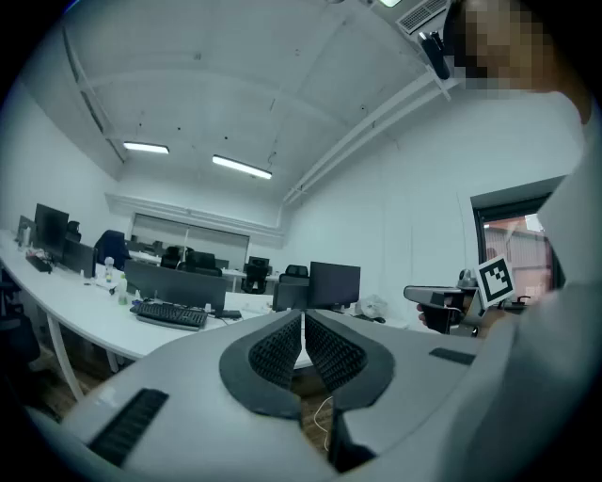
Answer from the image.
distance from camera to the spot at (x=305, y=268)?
2.15m
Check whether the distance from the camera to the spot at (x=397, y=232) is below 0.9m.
no
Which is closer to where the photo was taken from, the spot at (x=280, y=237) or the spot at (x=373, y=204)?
the spot at (x=373, y=204)
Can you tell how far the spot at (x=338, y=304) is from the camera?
1.20m
